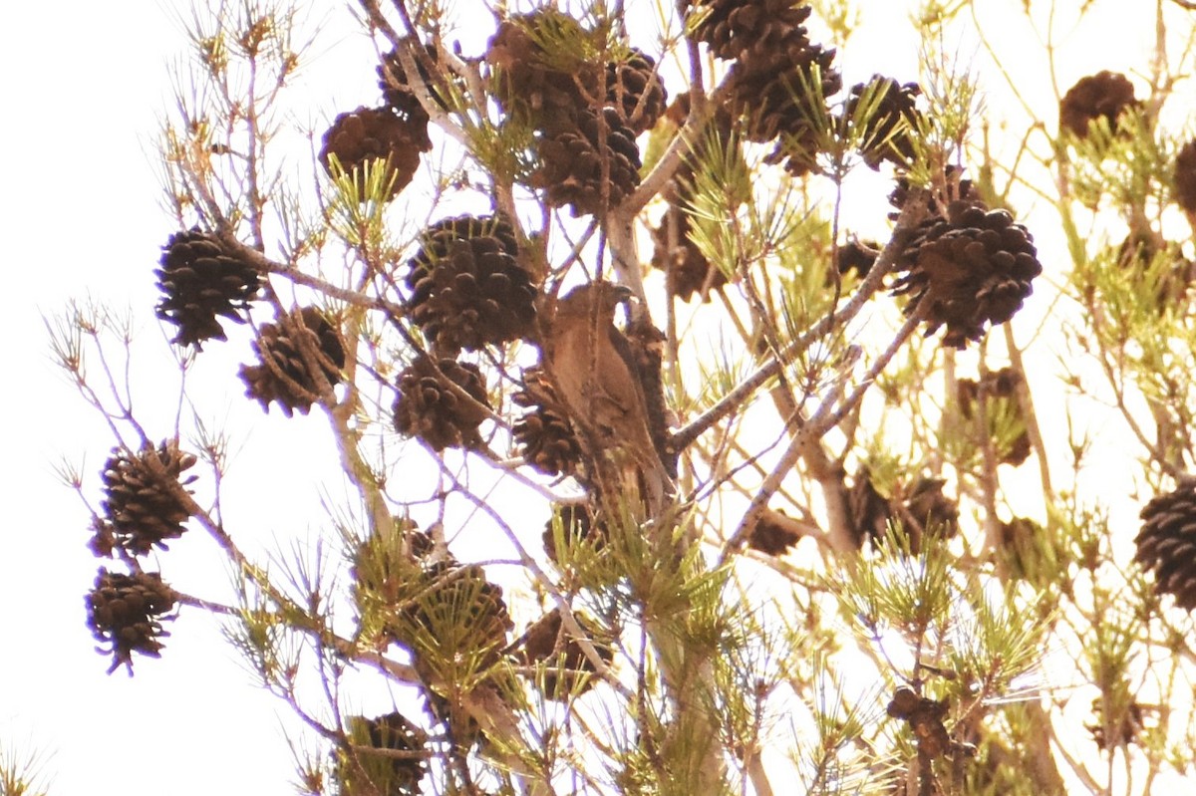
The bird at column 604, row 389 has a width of 0.05 m.
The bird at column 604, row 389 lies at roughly 1.25 m from the camera.
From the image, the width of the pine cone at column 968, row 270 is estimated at 0.07 m.
